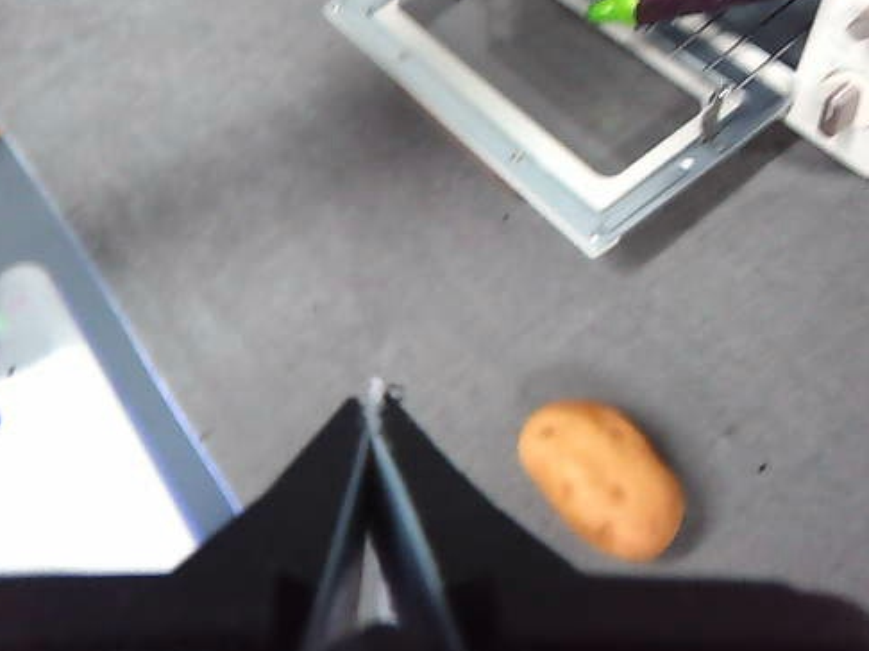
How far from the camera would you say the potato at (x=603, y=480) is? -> The potato at (x=603, y=480) sits 407 mm from the camera.
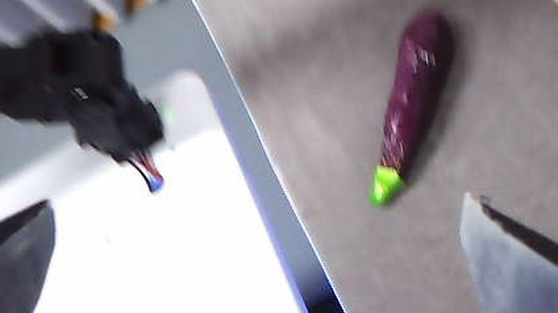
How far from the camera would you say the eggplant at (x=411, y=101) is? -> The eggplant at (x=411, y=101) sits 468 mm from the camera.
